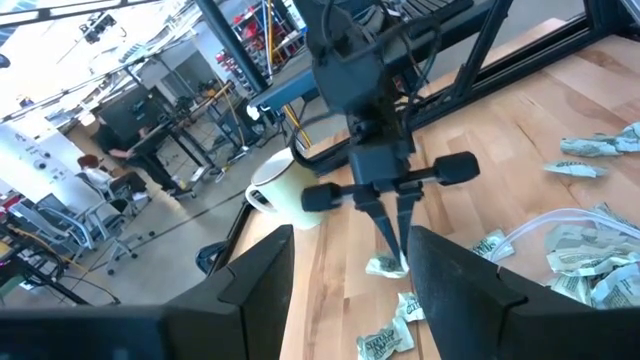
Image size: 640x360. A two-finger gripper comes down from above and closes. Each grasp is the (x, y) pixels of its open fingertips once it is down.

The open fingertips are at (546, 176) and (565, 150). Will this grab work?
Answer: No

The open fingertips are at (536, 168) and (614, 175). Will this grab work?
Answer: Yes

